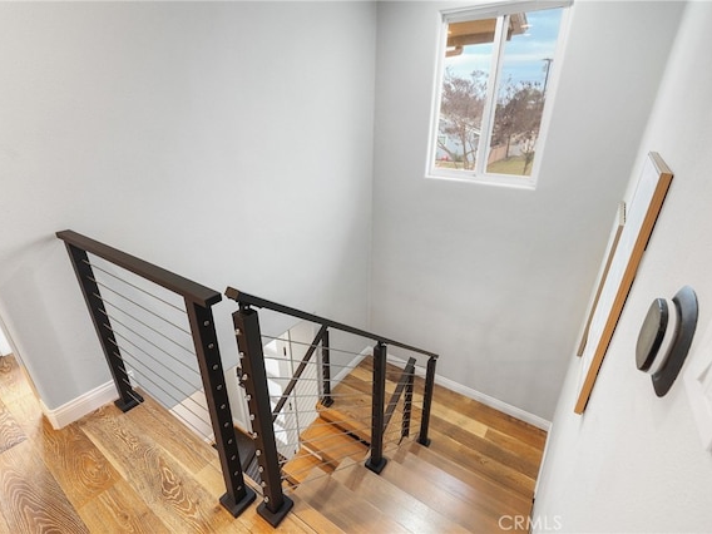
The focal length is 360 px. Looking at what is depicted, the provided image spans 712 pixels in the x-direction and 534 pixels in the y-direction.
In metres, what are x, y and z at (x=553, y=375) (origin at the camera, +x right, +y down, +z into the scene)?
(1.81, 0.99, 3.33)

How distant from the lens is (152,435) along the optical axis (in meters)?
1.73

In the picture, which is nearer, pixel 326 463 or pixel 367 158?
pixel 326 463

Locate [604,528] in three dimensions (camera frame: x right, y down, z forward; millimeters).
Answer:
(568, 596, 831)

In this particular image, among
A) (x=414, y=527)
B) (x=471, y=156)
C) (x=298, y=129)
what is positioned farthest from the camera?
(x=471, y=156)

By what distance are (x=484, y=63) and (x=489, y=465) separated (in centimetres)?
341

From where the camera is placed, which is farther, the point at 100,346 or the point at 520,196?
the point at 520,196

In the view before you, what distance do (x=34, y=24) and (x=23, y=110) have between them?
32 cm

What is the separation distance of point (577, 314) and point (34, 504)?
11.6 feet

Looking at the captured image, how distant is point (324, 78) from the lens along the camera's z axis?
2772 millimetres

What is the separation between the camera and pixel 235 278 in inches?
99.4

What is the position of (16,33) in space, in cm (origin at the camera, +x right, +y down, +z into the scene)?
(-125, -86, 133)

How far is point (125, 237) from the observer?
184 centimetres

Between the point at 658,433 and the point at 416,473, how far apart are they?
2.03 metres

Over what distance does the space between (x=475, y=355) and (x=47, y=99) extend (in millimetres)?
3698

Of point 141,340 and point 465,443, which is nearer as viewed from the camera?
point 141,340

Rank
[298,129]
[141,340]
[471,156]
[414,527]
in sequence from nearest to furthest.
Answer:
[414,527], [141,340], [298,129], [471,156]

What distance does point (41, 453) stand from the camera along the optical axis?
165cm

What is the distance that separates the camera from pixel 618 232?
188cm

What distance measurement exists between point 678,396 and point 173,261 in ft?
7.22

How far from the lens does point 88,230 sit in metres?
1.69

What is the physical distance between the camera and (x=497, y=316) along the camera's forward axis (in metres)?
3.44

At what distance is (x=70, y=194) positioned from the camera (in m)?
1.60
